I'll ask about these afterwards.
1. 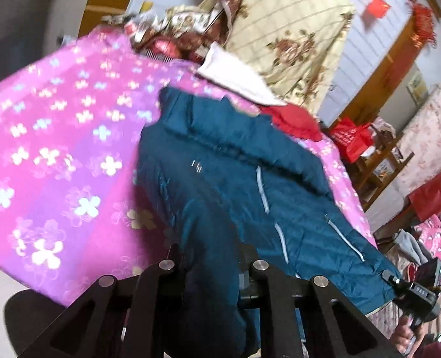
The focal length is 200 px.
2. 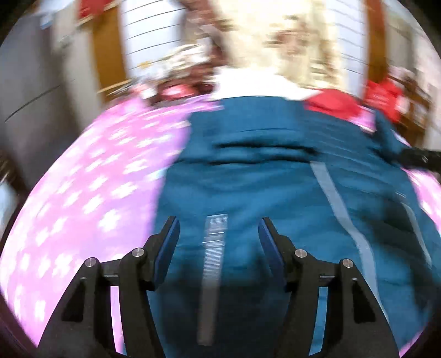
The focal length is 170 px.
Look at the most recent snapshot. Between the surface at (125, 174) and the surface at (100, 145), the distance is 24.1 centimetres.
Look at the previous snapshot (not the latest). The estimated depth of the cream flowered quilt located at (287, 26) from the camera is 84.6 centimetres.
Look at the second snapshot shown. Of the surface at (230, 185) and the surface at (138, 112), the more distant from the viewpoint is the surface at (138, 112).
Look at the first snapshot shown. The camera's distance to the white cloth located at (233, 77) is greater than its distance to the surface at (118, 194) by 52.4 centimetres.
